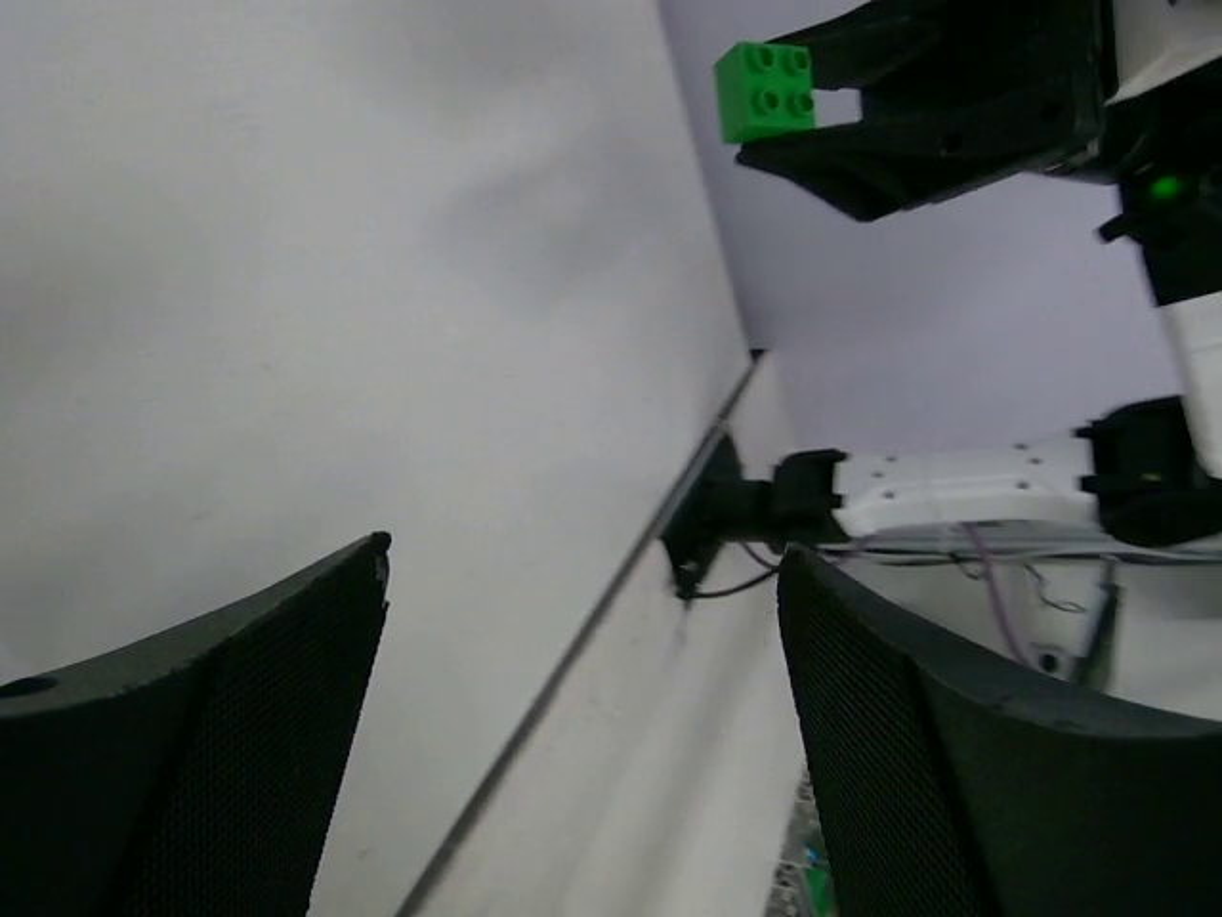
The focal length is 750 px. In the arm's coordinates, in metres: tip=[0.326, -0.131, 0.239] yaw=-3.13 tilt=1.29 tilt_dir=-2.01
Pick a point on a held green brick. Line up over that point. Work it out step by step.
Held green brick: at (768, 90)
Spot straight below the gripper: (77, 563)
Gap right in the image ~ 0.123 m
Gap up in the image ~ 0.181 m
Image right, in the arm's axes = (cos(yaw), sin(yaw)) = (cos(-3.13), sin(-3.13)) = (-1.000, -0.012)
Image up, in the arm's axes = (-sin(yaw), cos(yaw)) = (0.012, -1.000)
Move = gap right * image right + gap up * image up = 0.123 * (-1.000, -0.012) + 0.181 * (0.012, -1.000) = (-0.121, -0.182) m
Target = tip + move = (0.326, -0.131) + (-0.121, -0.182) = (0.205, -0.313) m
Distance to move = sqrt((-0.121)**2 + (-0.182)**2) = 0.219 m
Lined up to begin with (within 0.02 m)? 0.219 >= 0.02, so no
